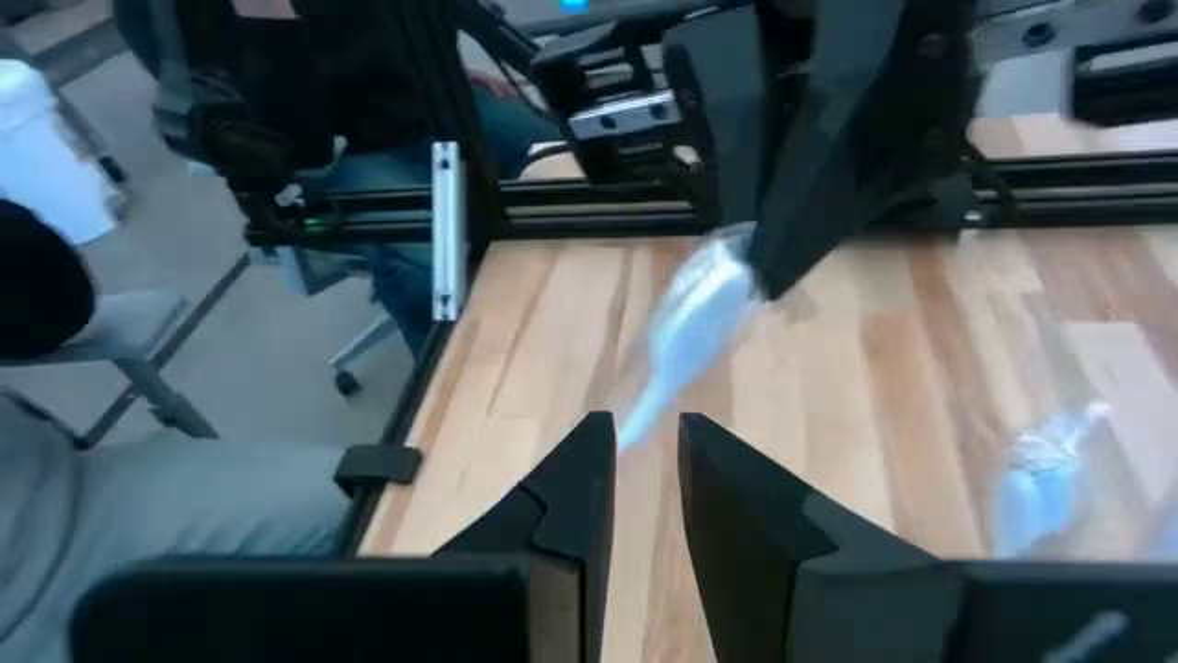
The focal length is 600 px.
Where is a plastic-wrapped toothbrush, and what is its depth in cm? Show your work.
Pixel: (709, 301)
Edge pixels: (652, 314), (715, 359)
Span in the image = √((715 − 652)² + (359 − 314)²) = 77 px
Physical span ≈ 1.7 cm
Distance = focal length × physical span ÷ span in the image = 600 × 1.7 ÷ 77 = 13.2 cm
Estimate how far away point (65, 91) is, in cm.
328.4
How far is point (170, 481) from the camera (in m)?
0.687
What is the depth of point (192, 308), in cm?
194.4
